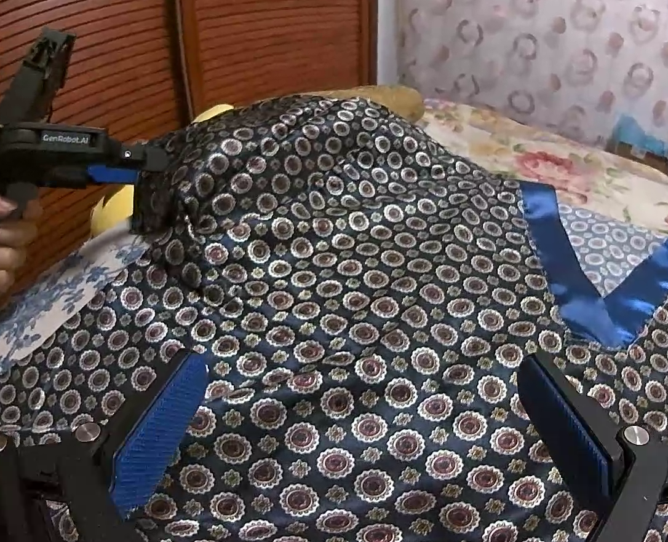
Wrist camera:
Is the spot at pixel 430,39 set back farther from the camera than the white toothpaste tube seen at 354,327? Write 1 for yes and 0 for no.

not in frame

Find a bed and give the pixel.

587,157

